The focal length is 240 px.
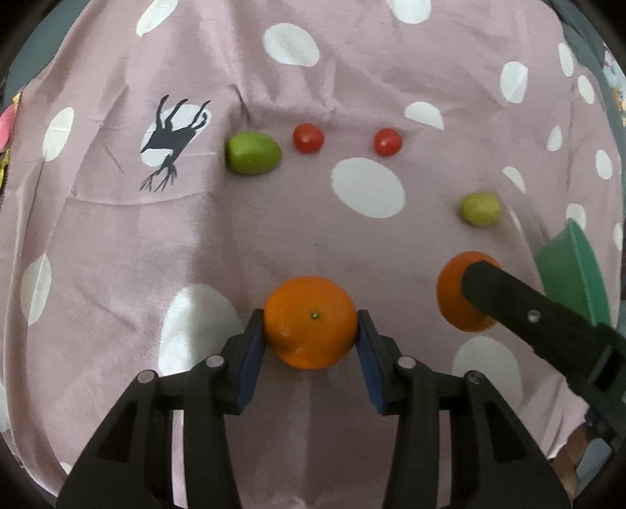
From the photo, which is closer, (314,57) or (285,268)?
(285,268)

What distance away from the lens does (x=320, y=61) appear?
205 mm

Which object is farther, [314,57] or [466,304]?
[314,57]

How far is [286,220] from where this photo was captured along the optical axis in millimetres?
168

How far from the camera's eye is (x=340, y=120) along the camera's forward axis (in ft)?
0.682

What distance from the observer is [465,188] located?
8.77 inches

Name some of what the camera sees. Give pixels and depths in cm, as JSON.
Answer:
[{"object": "spotted pink cloth", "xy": [117, 255], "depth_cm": 12.7}]

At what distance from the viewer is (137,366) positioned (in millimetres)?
100

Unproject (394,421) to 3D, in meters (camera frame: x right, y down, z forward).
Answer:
(0.049, 0.099, 0.114)

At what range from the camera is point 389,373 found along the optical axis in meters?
0.073

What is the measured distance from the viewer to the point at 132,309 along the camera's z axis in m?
0.115

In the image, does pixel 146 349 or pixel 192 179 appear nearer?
pixel 146 349

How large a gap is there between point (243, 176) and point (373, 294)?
131mm

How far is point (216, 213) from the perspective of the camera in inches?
5.24

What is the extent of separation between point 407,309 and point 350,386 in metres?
0.066

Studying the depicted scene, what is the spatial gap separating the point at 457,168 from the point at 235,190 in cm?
23.9

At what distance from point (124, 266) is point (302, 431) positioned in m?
0.150

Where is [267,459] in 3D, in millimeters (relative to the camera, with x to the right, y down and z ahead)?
(-23, 102, 87)
